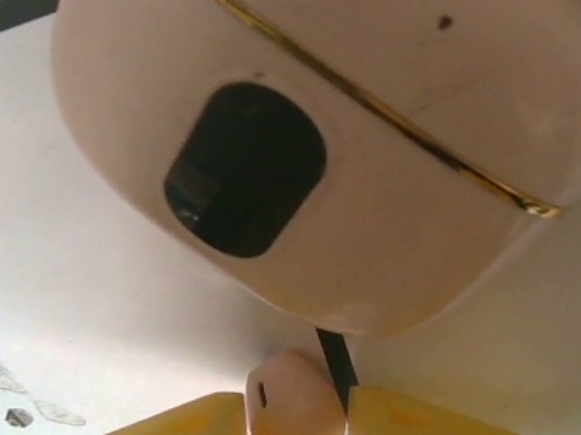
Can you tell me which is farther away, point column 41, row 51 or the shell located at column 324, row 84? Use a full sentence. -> Of point column 41, row 51 and the shell located at column 324, row 84, the one farther from the camera is point column 41, row 51.
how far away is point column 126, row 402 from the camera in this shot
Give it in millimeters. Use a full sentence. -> Point column 126, row 402 is at a depth of 116 millimeters.
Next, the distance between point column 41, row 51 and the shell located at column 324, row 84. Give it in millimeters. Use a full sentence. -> Measured in 3D, the distance from point column 41, row 51 to the shell located at column 324, row 84 is 53 millimeters.
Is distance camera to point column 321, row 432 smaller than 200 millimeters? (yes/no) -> yes
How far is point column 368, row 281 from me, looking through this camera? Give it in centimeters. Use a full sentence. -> Measured from the camera, point column 368, row 281 is 6.1 centimeters away.
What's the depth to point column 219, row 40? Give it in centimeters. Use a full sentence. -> The distance between the lens and point column 219, row 40 is 5.2 centimeters.
